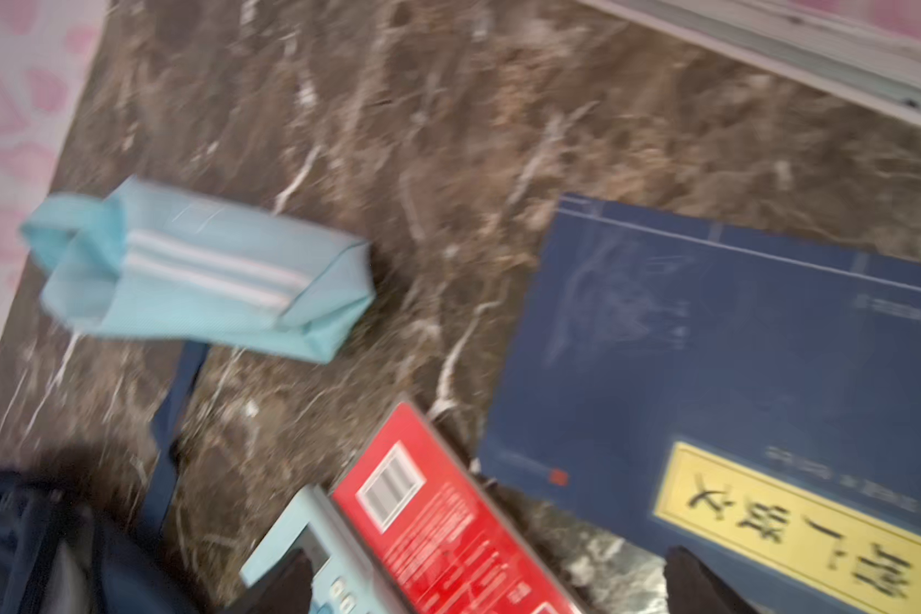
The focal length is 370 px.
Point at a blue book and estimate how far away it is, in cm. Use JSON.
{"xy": [757, 394], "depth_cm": 14.8}
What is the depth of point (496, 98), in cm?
20.0
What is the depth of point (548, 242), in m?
0.178
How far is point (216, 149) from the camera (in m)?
0.279
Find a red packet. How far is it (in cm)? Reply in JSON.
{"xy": [490, 600], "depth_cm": 18.3}
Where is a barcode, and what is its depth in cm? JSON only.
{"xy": [384, 495], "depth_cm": 20.8}
